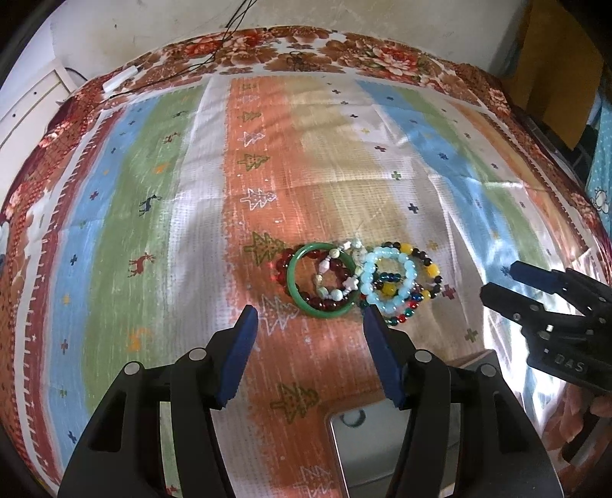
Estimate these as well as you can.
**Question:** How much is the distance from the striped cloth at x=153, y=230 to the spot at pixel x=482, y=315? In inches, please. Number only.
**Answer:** 15.3

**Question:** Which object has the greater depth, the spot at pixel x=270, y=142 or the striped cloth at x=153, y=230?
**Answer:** spot at pixel x=270, y=142

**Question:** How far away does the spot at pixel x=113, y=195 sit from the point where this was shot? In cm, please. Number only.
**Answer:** 24.8

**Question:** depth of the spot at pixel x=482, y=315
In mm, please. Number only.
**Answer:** 207

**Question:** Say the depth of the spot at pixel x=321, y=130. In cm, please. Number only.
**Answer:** 34.6

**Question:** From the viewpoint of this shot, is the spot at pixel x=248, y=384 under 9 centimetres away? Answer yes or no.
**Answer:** No.

